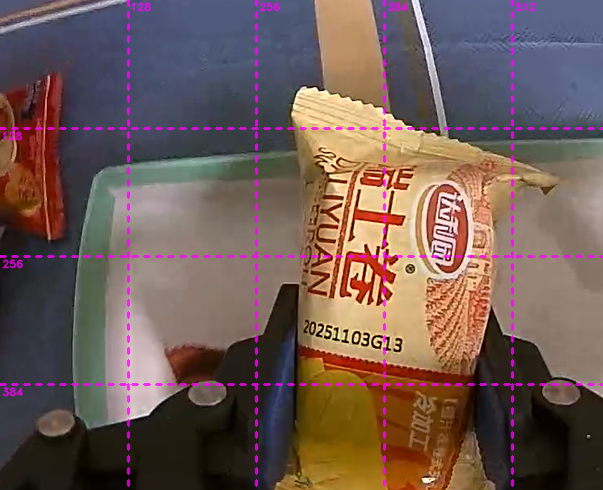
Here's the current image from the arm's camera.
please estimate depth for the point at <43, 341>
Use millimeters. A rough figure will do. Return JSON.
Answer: {"answer_mm": 186}
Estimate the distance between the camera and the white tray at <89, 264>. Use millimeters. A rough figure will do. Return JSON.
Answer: {"answer_mm": 163}
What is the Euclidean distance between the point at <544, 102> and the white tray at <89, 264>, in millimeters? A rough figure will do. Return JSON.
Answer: {"answer_mm": 192}
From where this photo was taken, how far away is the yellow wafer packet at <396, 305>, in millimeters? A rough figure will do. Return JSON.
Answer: {"answer_mm": 94}
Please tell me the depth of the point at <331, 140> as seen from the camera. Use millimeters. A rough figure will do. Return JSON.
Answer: {"answer_mm": 115}
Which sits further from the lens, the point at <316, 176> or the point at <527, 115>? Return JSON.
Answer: {"answer": "point at <527, 115>"}
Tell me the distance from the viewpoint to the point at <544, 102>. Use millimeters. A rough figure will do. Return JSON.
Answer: {"answer_mm": 191}
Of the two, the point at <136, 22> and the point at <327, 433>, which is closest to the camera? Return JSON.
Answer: {"answer": "point at <327, 433>"}
